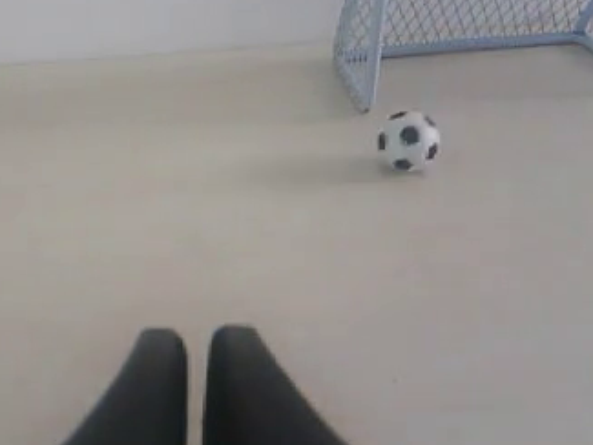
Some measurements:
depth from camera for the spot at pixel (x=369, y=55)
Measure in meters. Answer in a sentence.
That's 0.603 m.
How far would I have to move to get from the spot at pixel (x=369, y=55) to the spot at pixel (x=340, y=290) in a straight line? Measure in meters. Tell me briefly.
Best guess: 0.214 m.
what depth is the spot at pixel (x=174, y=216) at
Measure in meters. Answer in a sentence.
The depth is 0.503 m.
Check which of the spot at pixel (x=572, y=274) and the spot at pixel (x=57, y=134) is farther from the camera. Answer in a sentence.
The spot at pixel (x=57, y=134) is more distant.
